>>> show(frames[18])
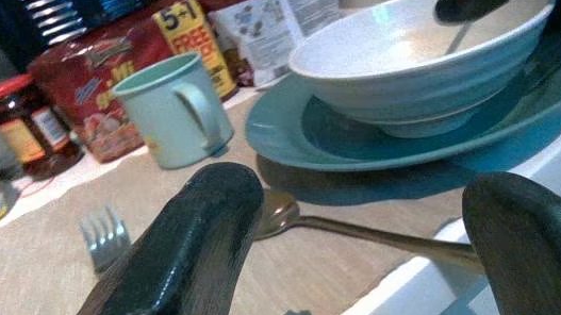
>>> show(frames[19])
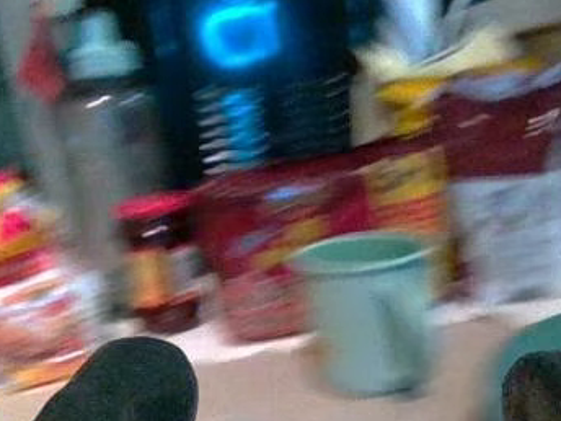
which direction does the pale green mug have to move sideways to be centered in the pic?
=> left
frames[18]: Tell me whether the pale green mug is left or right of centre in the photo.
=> left
